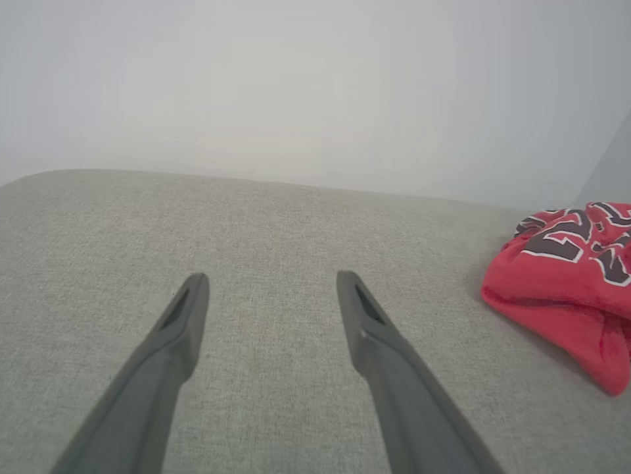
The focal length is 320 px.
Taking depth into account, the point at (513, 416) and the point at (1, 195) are 528 mm apart.
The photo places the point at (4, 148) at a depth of 499 mm.
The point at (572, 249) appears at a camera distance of 251 mm.
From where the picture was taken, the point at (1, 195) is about 337 mm away.
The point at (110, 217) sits 311 mm from the camera.
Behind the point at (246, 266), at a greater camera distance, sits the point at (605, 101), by 339 mm.
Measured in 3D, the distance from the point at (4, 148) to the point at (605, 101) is 1068 mm.
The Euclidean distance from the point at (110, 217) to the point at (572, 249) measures 399 mm.
